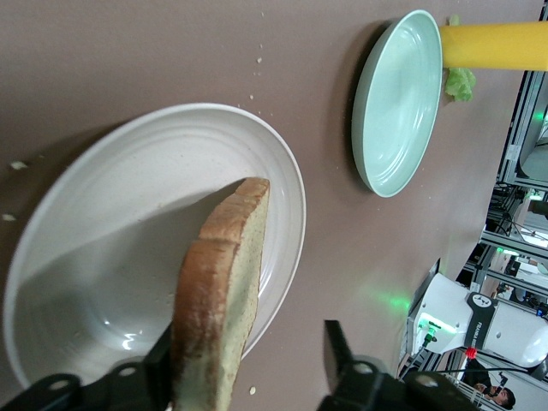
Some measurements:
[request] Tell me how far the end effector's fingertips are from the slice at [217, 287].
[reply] roughly 6.1 cm
